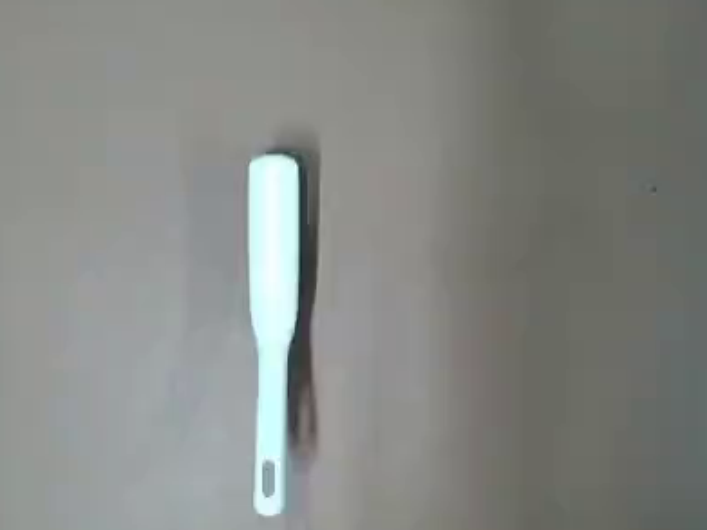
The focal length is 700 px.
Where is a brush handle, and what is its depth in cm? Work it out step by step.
Pixel: (272, 362)
Edges: (269, 516), (275, 352)
Size in pixels = √((275 − 269)² + (516 − 352)²) = 164 px
Actual size ≈ 12.7 cm
Distance from the camera = focal length × actual size ÷ size in pixels = 700 × 12.7 ÷ 164 = 54.2 cm
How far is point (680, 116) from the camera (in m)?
0.567
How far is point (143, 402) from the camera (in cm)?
61.5
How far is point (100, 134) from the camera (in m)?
0.583
